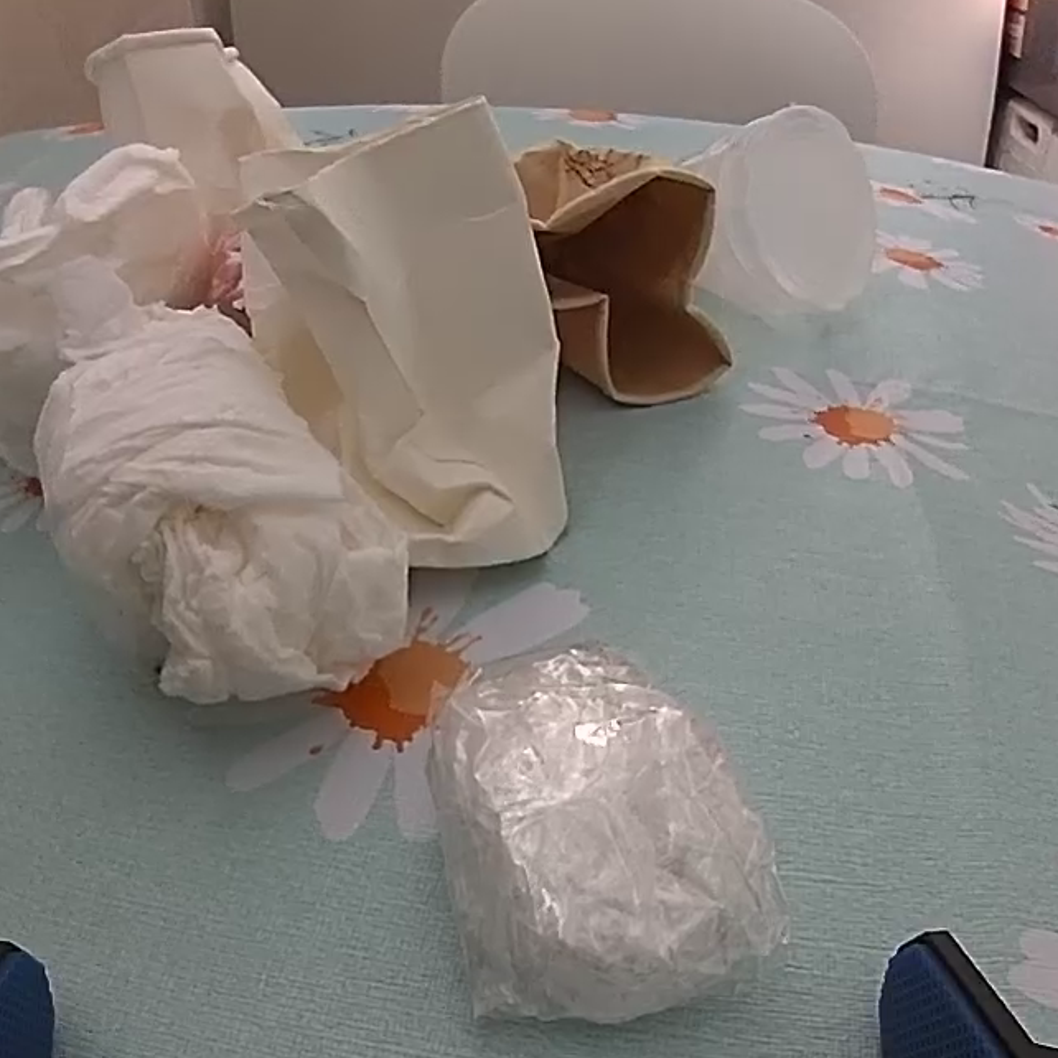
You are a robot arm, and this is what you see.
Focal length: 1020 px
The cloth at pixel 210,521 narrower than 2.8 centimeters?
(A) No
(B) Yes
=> A
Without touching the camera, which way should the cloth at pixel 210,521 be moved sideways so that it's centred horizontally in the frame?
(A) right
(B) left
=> A
